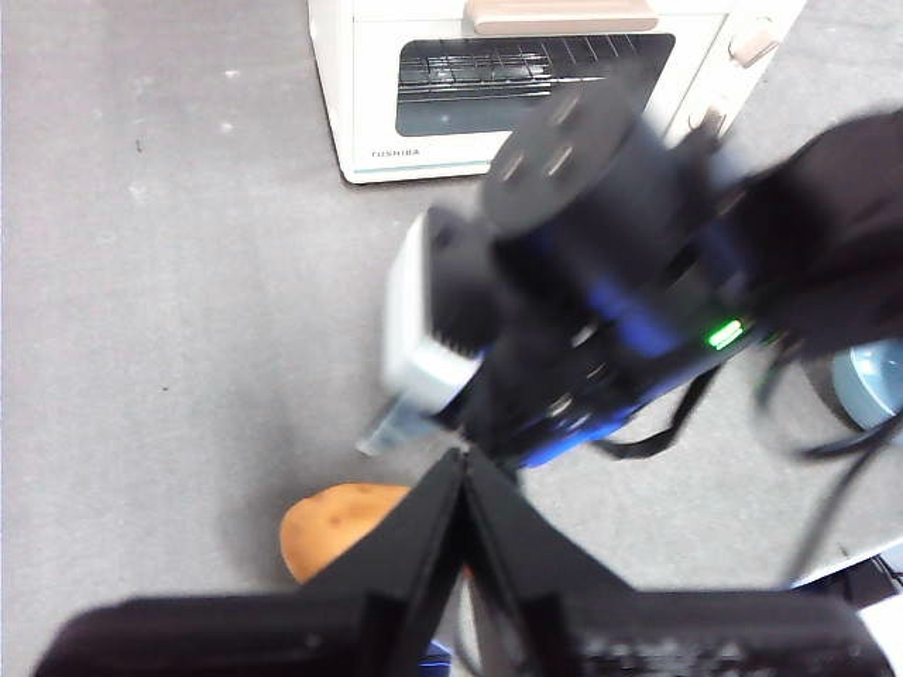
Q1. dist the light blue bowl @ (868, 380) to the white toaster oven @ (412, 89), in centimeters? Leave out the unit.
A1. 40.8

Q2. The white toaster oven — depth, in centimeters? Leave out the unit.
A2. 47.8

